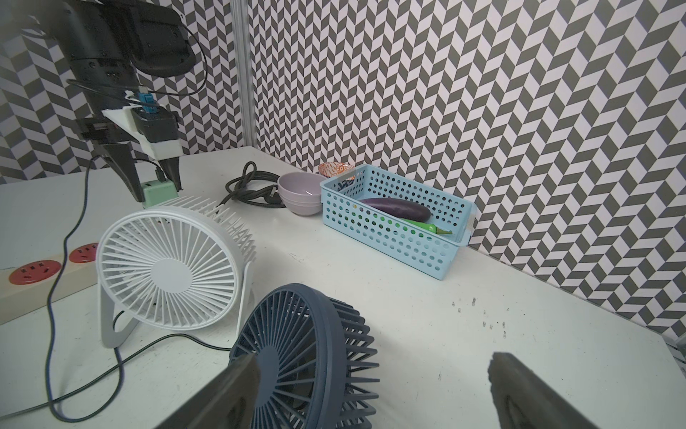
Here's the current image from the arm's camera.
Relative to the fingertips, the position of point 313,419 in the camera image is lower.
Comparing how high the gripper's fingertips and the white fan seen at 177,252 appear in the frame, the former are lower.
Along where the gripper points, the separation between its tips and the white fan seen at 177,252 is 138 mm.
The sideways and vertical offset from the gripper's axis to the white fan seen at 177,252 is 185 mm to the left and 45 mm down.
